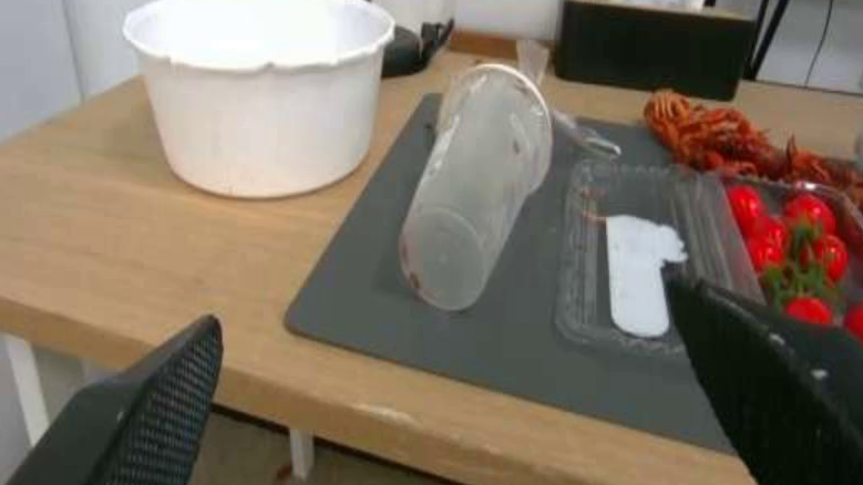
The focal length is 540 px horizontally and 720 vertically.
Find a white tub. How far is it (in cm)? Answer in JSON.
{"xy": [262, 74], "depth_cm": 37.8}
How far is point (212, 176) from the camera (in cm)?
42.9
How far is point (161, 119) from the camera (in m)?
0.430
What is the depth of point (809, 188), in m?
0.419
